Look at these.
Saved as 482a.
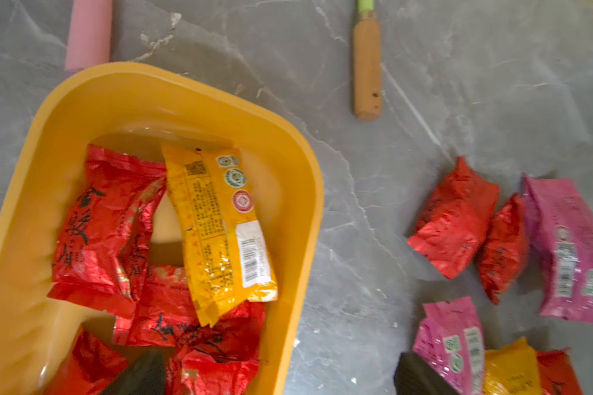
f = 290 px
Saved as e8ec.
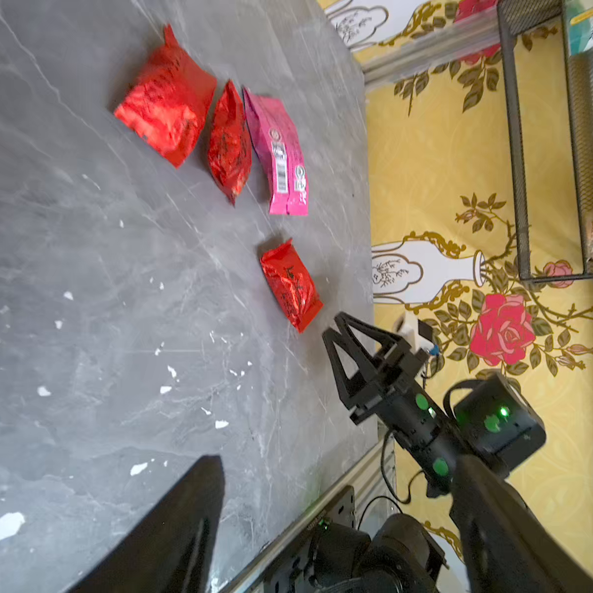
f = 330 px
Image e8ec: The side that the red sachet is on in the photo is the left.
